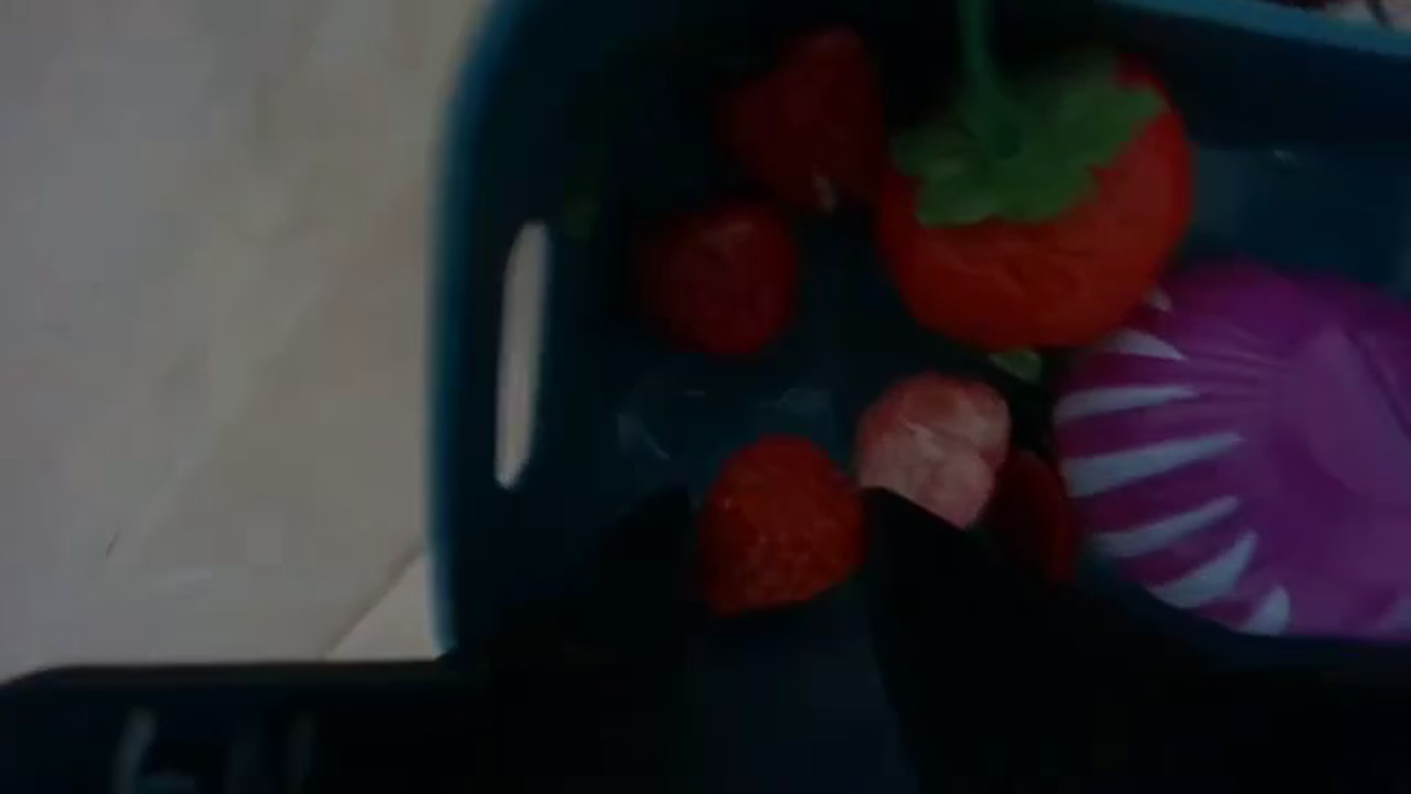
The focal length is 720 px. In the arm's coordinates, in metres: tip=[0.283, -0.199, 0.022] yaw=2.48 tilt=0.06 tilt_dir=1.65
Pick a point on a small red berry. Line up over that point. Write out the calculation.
Small red berry: at (777, 519)
Where the gripper would land: (776, 527)
Gap right in the image ≈ -0.001 m
Gap up in the image ≈ 0.008 m
Image right, in the arm's axes = (cos(yaw), sin(yaw)) = (cos(2.48), sin(2.48)) = (-0.789, 0.614)
Image up, in the arm's axes = (-sin(yaw), cos(yaw)) = (-0.614, -0.789)
Move = gap right × image right + gap up × image up = -0.001 × (-0.789, 0.614) + 0.008 × (-0.614, -0.789) = (-0.004, -0.007) m
Goal = tip + move = (0.283, -0.199) + (-0.004, -0.007) = (0.279, -0.206) m
Distance to move = √((-0.004)² + (-0.007)²) = 0.008 m
Lined up already (within 0.02 m)? 0.008 < 0.02, so yes
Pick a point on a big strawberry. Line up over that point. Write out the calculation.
Big strawberry: at (1026, 188)
Where the gripper would land: (776, 527)
Gap right in the image ≈ 0.025 m
Gap up in the image ≈ 0.051 m
Image right, in the arm's axes = (cos(yaw), sin(yaw)) = (cos(2.48), sin(2.48)) = (-0.789, 0.614)
Image up, in the arm's axes = (-sin(yaw), cos(yaw)) = (-0.614, -0.789)
Move = gap right × image right + gap up × image up = 0.025 × (-0.789, 0.614) + 0.051 × (-0.614, -0.789) = (-0.051, -0.025) m
Goal = tip + move = (0.283, -0.199) + (-0.051, -0.025) = (0.232, -0.224) m
Distance to move = √((-0.051)² + (-0.025)²) = 0.057 m
Lined up already (within 0.02 m)? 0.057 ≥ 0.02, so no
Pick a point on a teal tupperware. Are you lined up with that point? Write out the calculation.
Teal tupperware: at (497, 331)
Where the gripper would land: (776, 527)
Gap right in the image ≈ -0.033 m
Gap up in the image ≈ 0.038 m
Image right, in the arm's axes = (cos(yaw), sin(yaw)) = (cos(2.48), sin(2.48)) = (-0.789, 0.614)
Image up, in the arm's axes = (-sin(yaw), cos(yaw)) = (-0.614, -0.789)
Move = gap right × image right + gap up × image up = -0.033 × (-0.789, 0.614) + 0.038 × (-0.614, -0.789) = (0.003, -0.050) m
Goal = tip + move = (0.283, -0.199) + (0.003, -0.050) = (0.286, -0.249) m
Distance to move = √(0.003² + (-0.050)²) = 0.050 m
Lined up (within 0.02 m)? 0.050 ≥ 0.02, so no
